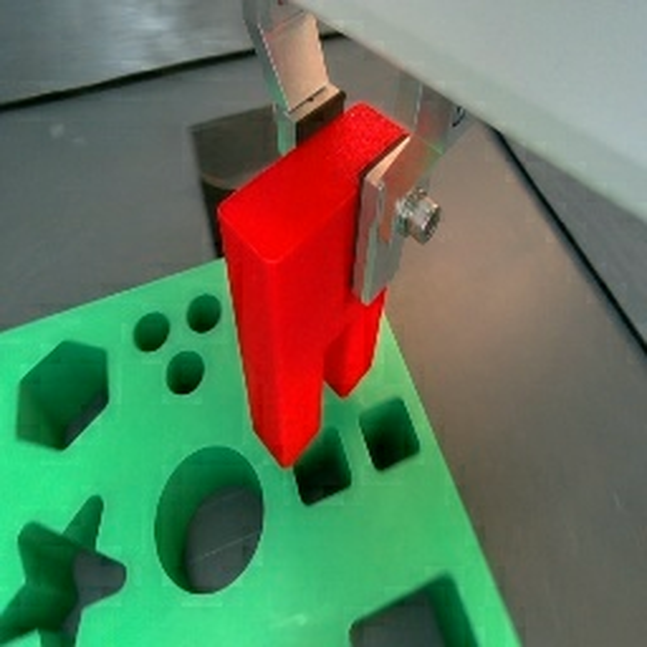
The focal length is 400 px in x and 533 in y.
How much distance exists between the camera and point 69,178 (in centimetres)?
36.1

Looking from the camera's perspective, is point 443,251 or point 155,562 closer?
point 155,562

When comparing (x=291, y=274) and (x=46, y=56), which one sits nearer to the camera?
(x=291, y=274)

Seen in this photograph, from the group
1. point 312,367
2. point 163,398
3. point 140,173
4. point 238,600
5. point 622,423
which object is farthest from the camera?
point 140,173

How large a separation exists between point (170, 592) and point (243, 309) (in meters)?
0.114

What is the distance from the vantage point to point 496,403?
0.882 feet

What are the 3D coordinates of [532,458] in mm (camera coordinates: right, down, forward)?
(139, 64, 252)

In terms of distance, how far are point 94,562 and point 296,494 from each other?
0.124m

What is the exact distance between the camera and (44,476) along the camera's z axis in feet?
0.643

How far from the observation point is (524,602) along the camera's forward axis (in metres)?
0.218

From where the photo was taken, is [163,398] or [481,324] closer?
[163,398]

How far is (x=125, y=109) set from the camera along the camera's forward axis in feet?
1.326

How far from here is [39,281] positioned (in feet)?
1.017

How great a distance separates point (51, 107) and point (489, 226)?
0.440 m

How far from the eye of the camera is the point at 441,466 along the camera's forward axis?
0.201m

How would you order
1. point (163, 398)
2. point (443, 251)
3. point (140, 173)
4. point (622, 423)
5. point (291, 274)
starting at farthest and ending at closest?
point (140, 173)
point (443, 251)
point (622, 423)
point (163, 398)
point (291, 274)

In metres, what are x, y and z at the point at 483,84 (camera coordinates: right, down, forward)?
(0.028, -0.030, 0.066)

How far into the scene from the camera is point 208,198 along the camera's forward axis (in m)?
0.268

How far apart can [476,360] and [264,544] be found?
0.180m

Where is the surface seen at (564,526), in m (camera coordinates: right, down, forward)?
(0.149, 0.090, 0.235)

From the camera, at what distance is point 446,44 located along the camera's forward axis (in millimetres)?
67

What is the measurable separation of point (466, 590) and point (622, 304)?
0.228m

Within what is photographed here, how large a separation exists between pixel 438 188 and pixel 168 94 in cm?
28.8
